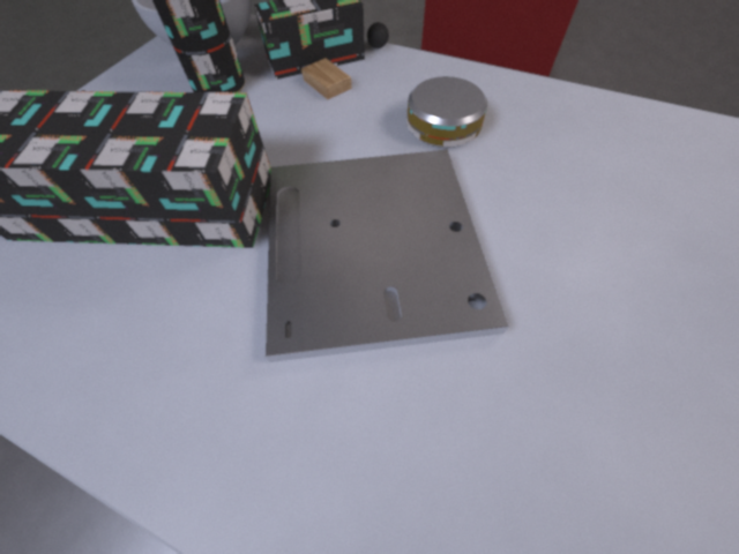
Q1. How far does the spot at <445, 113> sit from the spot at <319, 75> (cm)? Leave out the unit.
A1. 17.7

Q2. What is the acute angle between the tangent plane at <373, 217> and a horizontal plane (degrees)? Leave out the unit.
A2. 0

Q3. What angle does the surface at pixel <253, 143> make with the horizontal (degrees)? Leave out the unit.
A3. 90

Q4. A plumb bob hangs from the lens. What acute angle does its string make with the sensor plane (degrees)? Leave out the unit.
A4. 58

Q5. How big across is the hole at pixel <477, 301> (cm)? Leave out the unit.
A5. 1.5

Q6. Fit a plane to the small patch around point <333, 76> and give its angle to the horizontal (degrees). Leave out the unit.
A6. 1

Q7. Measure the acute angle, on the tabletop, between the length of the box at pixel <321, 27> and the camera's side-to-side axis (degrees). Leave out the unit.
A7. 21

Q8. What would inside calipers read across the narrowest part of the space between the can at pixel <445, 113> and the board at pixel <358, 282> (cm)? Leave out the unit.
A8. 1.5

